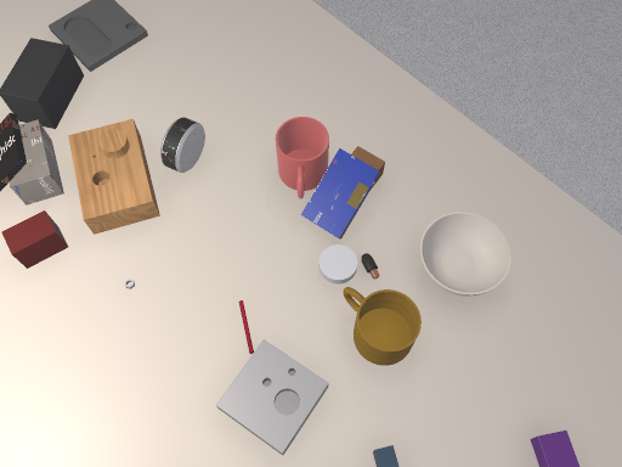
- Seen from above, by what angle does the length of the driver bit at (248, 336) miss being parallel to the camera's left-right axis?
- 76°.
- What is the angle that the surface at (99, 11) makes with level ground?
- 0°.
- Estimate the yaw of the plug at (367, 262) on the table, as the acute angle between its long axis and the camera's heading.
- 24°.
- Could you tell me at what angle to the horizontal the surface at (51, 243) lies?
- 90°.
